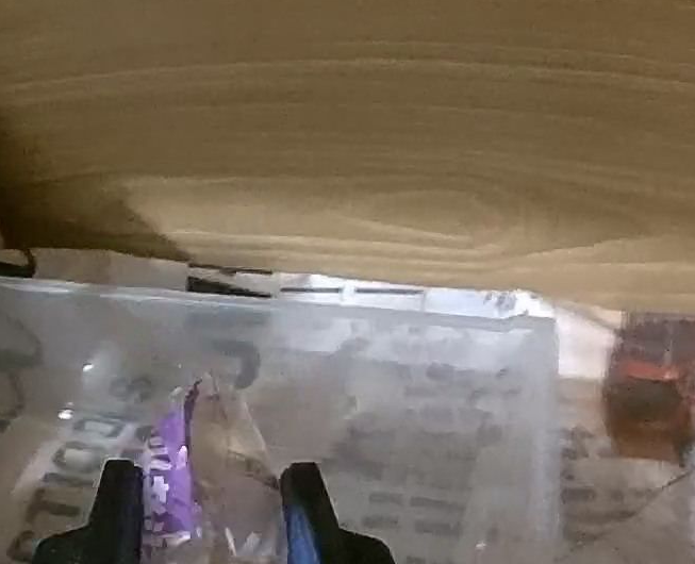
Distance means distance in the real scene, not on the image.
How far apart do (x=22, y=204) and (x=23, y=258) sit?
0.060 m

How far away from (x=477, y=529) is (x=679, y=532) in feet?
0.265

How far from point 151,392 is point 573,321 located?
196 millimetres

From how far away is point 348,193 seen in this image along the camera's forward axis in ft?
0.959

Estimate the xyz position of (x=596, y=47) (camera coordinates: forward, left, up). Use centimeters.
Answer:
(23.1, -10.0, 8.9)

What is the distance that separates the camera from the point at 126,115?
0.285 metres

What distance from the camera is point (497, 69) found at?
0.804 feet

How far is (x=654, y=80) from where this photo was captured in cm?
23.2

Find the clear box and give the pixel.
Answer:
(433, 342)

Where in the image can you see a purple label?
(171, 478)

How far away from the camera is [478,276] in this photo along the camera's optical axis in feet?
1.003

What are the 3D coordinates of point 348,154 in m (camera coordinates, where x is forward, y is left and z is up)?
(0.280, -0.001, 0.054)

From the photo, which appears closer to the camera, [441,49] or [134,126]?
[441,49]

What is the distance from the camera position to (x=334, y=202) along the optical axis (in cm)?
29.7

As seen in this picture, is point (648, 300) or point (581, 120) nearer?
point (581, 120)

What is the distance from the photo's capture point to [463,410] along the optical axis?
27.3 cm

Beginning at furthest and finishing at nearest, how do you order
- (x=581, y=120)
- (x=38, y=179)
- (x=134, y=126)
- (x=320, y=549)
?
(x=38, y=179), (x=134, y=126), (x=581, y=120), (x=320, y=549)

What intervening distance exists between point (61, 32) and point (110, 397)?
169 mm

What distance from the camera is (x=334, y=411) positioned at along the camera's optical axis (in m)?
0.276
